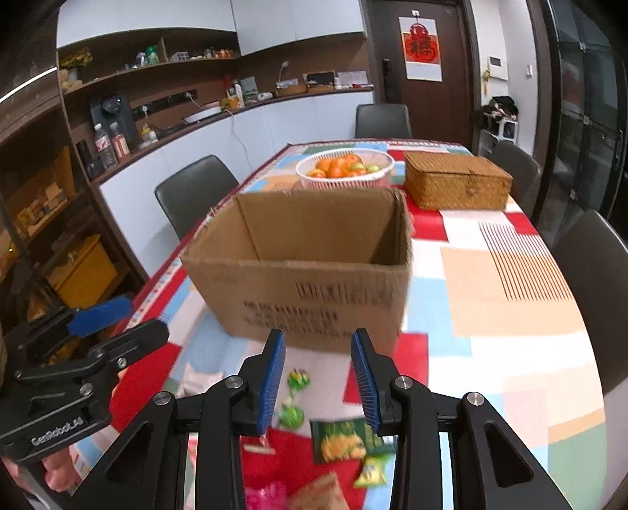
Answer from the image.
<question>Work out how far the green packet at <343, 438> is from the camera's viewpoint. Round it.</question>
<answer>Roughly 19 cm.</answer>
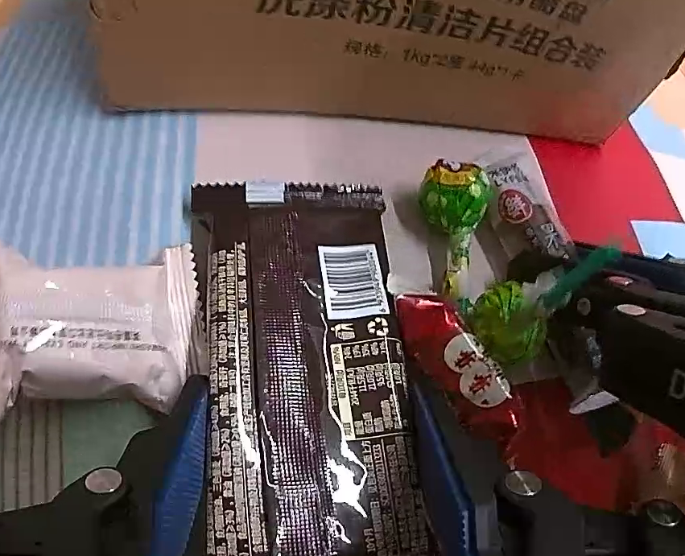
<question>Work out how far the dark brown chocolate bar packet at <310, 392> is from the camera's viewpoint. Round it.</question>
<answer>Roughly 12 cm.</answer>
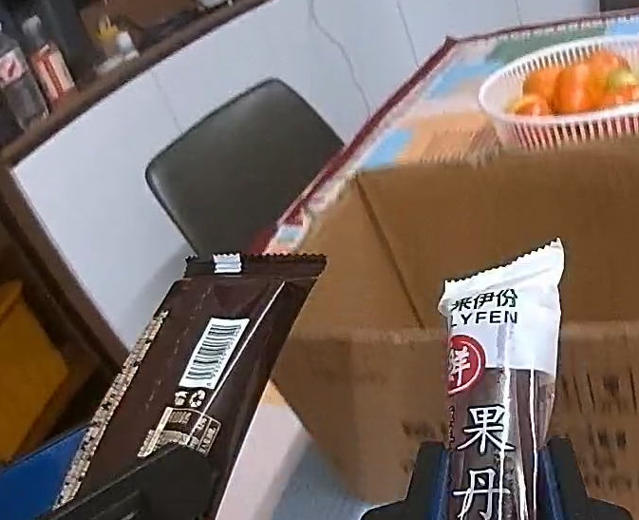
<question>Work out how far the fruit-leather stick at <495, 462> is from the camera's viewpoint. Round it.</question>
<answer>Roughly 10 cm.</answer>
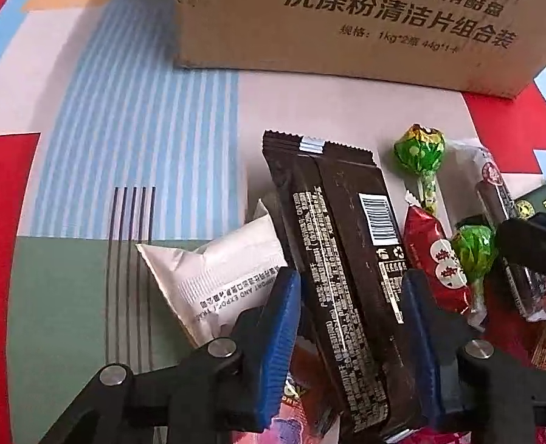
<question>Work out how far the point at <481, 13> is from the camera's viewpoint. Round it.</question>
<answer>Roughly 15 cm.</answer>
